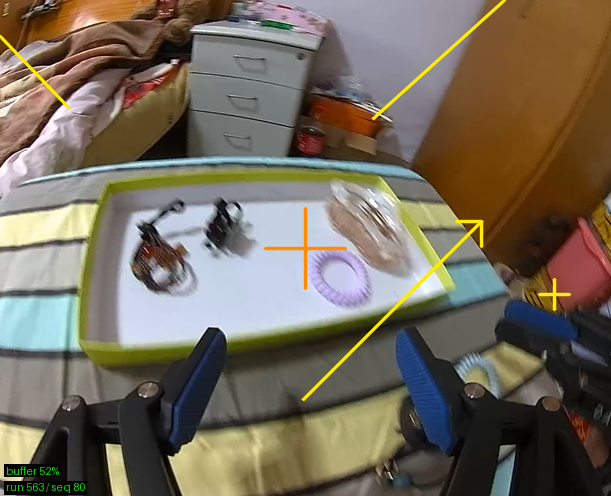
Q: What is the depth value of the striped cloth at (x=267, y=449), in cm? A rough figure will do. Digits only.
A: 14
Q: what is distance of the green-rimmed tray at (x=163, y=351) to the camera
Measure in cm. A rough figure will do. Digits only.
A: 14
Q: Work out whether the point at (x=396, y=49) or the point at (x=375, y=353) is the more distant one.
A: point at (x=396, y=49)
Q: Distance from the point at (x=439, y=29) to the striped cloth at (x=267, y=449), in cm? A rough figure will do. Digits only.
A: 149
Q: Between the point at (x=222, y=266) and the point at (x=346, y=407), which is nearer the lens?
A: point at (x=346, y=407)
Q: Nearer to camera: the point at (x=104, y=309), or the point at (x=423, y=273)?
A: point at (x=104, y=309)
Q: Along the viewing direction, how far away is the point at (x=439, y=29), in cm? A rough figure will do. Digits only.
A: 92
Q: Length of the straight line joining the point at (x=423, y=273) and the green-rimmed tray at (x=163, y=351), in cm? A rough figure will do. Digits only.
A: 22
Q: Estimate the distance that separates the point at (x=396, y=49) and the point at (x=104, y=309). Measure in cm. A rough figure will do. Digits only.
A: 139
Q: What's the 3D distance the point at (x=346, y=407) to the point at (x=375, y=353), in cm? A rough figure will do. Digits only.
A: 5
